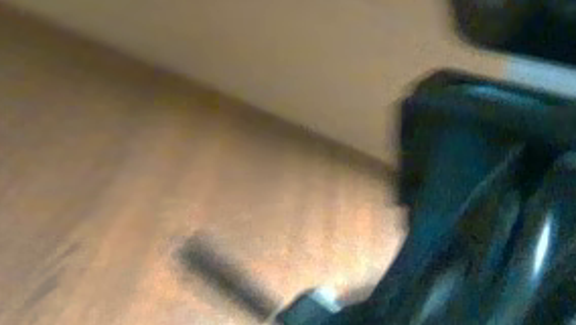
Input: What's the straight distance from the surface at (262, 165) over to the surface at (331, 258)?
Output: 5.9 inches.
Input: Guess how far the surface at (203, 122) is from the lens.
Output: 32.6 inches.
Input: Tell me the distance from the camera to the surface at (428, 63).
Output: 33.6 inches.
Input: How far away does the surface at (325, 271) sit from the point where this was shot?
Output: 27.9 inches.
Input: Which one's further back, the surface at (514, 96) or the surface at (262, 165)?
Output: The surface at (262, 165).
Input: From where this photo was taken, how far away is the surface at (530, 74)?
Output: 8.3 inches.
